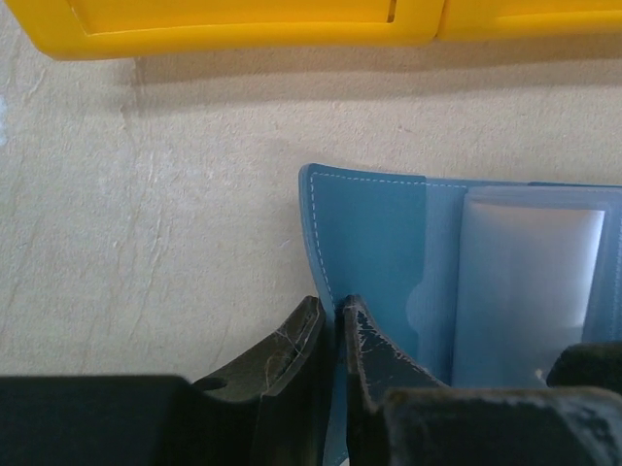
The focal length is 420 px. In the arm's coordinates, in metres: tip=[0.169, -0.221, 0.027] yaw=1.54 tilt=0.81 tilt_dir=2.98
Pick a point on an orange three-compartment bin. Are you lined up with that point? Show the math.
Orange three-compartment bin: at (79, 29)
Spot straight below the gripper: (330, 298)
Gap right in the picture ≈ -0.074 m
Gap up in the picture ≈ 0.083 m
Picture right, in the arm's axes = (cos(yaw), sin(yaw)) = (cos(1.54), sin(1.54)) = (0.031, 1.000)
Picture up, in the arm's axes = (-sin(yaw), cos(yaw)) = (-1.000, 0.031)
Move = gap right × picture right + gap up × picture up = -0.074 × (0.031, 1.000) + 0.083 × (-1.000, 0.031) = (-0.085, -0.071) m
Goal = tip + move = (0.169, -0.221) + (-0.085, -0.071) = (0.084, -0.292) m
Distance to move = √((-0.085)² + (-0.071)²) = 0.111 m
Lined up (within 0.02 m)? 0.111 ≥ 0.02, so no
